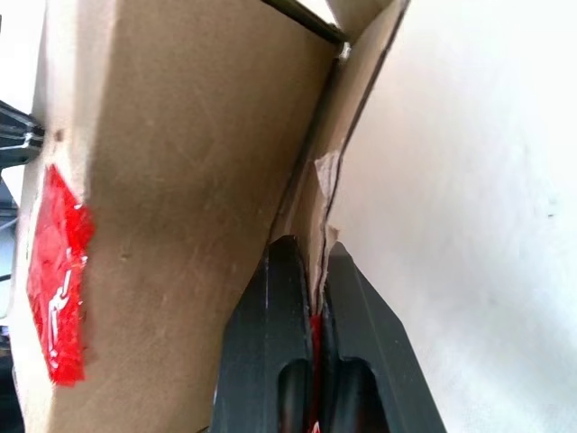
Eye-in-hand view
How much further away from here is the surface at 453,279 than the surface at 285,323? [m] Format: JSON

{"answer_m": 0.043}

Compared with the surface at 198,105, is the surface at 507,337 closer to the camera? Format: JSON

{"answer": false}

Estimate how far the surface at 87,137 lies from the surface at 507,337 in the physical scene. [m] Format: JSON

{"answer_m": 0.114}

